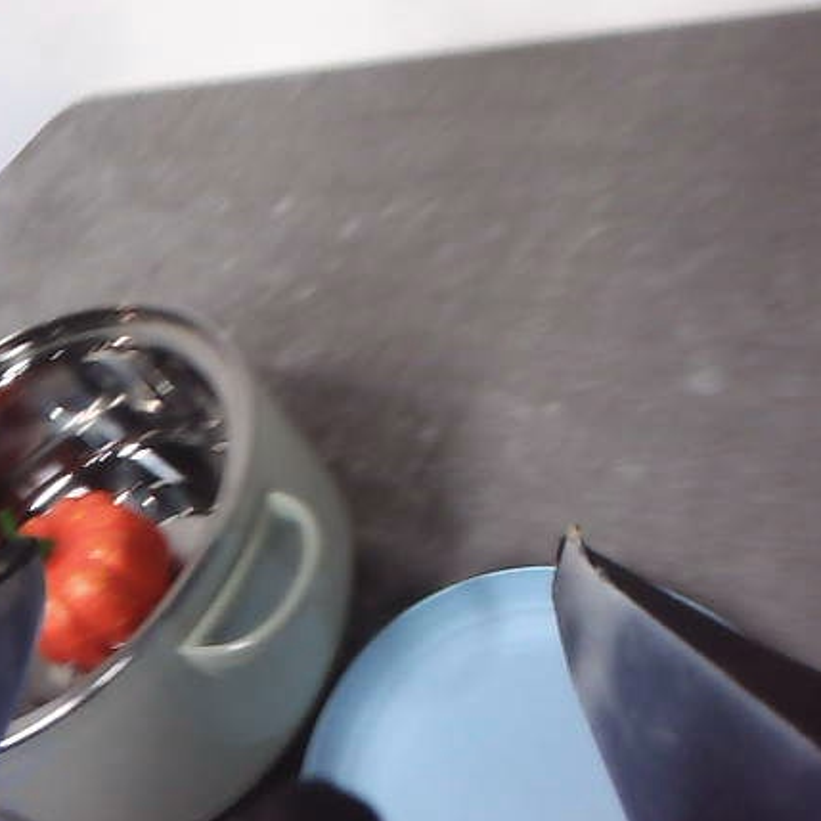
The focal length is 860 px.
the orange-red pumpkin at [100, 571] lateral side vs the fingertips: Left
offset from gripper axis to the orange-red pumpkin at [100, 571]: Left by 3.5 inches, down by 5.6 inches
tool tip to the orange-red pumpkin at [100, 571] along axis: 8.5 inches
